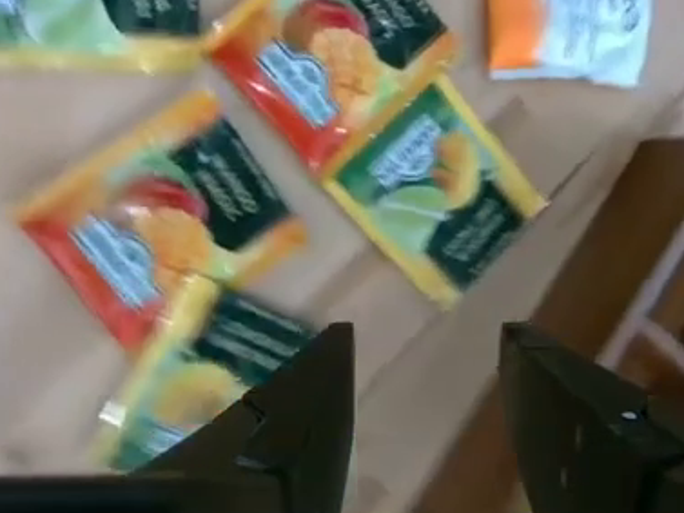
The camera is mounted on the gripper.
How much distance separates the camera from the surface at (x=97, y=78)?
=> 19.8 centimetres.
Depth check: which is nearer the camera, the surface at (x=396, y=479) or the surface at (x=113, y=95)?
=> The surface at (x=113, y=95).
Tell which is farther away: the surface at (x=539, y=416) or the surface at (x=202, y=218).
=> The surface at (x=202, y=218).
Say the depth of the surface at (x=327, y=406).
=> 7.8 centimetres.
